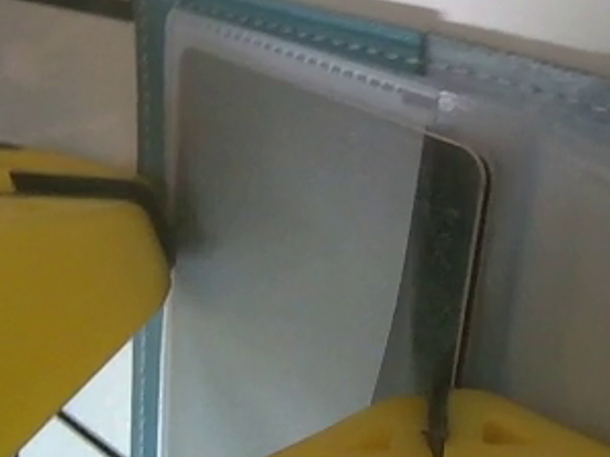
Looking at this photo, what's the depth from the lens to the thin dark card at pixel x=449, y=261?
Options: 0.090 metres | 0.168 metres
0.090 metres

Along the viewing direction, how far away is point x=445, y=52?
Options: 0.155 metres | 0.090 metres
0.090 metres

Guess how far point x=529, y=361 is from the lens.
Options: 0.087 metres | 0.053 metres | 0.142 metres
0.087 metres

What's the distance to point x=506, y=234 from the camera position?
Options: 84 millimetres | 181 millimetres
84 millimetres

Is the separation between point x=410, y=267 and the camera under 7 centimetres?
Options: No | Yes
No

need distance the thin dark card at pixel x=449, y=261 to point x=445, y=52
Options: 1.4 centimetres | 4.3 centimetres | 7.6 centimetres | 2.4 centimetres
2.4 centimetres

